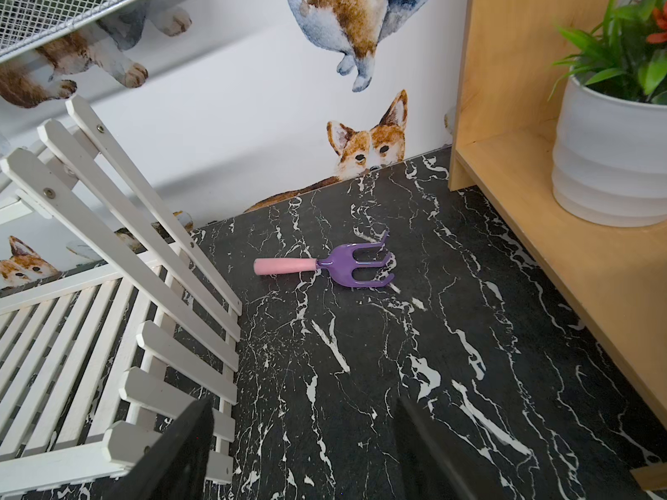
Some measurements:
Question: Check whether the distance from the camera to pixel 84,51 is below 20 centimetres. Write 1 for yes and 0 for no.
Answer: 0

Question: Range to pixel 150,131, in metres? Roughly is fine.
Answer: 0.46 metres

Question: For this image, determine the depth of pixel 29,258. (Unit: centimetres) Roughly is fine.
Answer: 57 centimetres

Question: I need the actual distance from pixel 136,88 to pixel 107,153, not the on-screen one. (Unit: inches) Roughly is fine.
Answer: 11 inches

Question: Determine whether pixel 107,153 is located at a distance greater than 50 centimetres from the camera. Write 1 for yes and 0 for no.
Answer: 0

